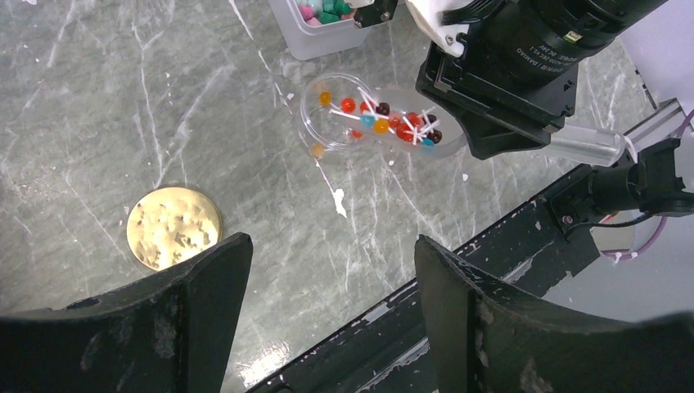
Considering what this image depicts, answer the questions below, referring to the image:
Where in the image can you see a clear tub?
(319, 42)

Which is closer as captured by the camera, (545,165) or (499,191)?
(499,191)

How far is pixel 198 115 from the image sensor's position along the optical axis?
36.8 centimetres

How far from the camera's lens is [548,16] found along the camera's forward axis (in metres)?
0.17

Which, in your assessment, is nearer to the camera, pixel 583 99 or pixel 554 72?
pixel 554 72

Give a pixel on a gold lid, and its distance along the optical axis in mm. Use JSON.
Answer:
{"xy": [174, 227], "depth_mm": 338}

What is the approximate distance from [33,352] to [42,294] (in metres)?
0.34

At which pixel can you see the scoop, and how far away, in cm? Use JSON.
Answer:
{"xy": [446, 135], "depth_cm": 31.2}

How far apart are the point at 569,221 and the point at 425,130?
310mm

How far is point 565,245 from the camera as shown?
1.621ft

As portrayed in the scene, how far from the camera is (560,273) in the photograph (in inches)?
19.07

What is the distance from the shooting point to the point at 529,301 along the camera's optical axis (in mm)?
80

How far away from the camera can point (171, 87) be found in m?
0.36

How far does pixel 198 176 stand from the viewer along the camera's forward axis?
36.0 centimetres

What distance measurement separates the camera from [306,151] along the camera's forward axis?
400 millimetres

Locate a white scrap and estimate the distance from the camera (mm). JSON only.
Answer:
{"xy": [337, 201], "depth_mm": 403}

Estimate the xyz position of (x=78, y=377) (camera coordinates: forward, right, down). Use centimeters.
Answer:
(5.7, -4.4, 2.9)

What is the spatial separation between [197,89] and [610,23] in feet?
1.16

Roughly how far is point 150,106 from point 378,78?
0.858 ft

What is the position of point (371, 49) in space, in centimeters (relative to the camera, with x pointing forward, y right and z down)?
(44.7, 3.2, -18.9)

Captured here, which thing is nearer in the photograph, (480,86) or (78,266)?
(480,86)
